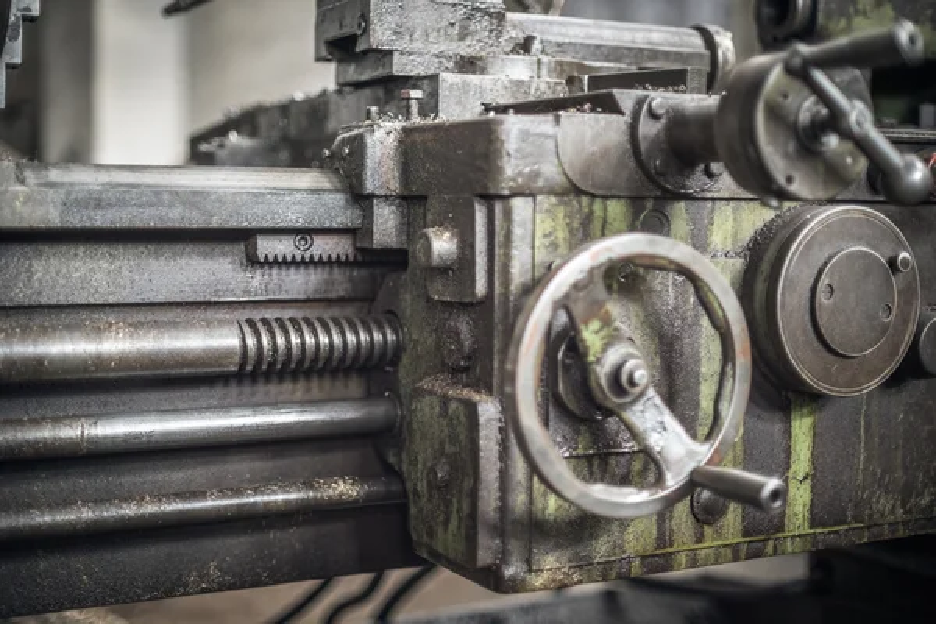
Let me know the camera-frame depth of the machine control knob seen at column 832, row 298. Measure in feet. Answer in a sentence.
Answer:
The machine control knob seen at column 832, row 298 sits about 4.6 ft away.
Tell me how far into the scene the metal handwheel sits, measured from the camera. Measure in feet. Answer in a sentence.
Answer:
I'd estimate 4.2 ft.
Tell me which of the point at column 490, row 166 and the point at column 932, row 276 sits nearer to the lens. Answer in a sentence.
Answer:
I'd say the point at column 490, row 166.
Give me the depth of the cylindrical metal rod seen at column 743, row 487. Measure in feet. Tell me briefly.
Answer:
Approximately 4.1 ft.
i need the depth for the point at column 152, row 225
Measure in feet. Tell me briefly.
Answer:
4.5 ft.
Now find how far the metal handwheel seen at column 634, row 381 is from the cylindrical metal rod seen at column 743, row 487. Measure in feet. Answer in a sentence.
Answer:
That's roughly 0.3 ft.
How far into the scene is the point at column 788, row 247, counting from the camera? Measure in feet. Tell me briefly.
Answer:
Roughly 4.6 ft.
